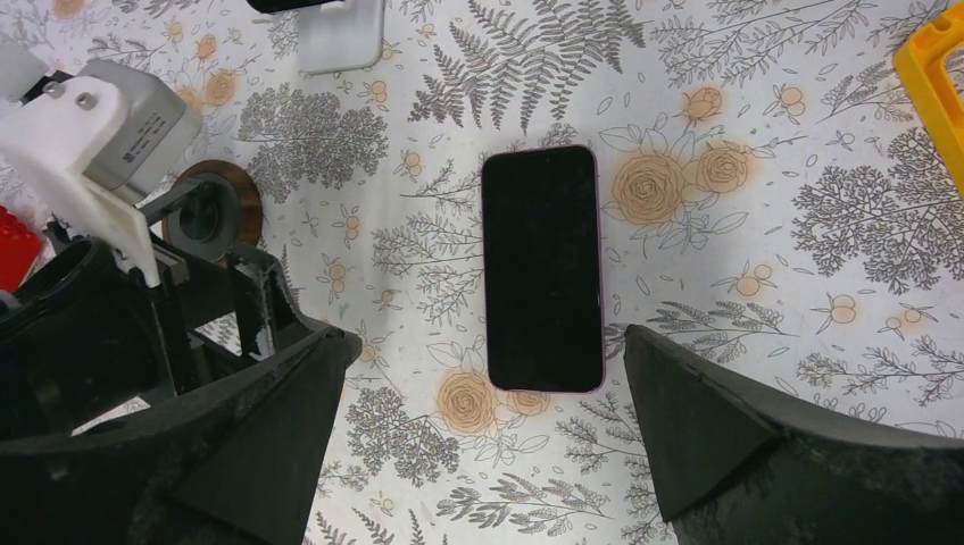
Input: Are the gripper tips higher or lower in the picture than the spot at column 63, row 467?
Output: higher
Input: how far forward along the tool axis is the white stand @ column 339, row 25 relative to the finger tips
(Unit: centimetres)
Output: 28
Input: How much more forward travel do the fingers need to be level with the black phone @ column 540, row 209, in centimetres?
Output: 14
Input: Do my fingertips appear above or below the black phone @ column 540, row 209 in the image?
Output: below
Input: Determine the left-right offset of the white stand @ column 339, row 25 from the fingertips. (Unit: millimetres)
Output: left by 104
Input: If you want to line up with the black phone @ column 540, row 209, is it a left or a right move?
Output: right
